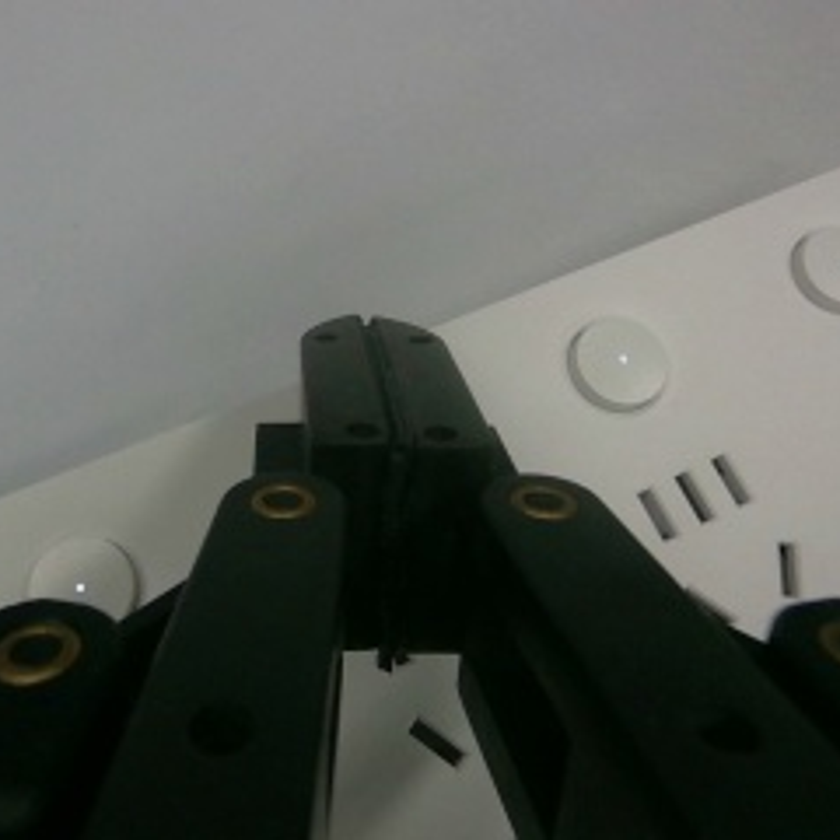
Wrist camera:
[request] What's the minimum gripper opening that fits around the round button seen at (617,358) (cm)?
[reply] around 1.5 cm
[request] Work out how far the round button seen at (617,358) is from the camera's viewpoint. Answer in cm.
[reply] around 11.5 cm
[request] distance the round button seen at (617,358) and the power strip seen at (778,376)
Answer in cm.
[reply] around 2.6 cm
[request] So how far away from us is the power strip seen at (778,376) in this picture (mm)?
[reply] around 116 mm
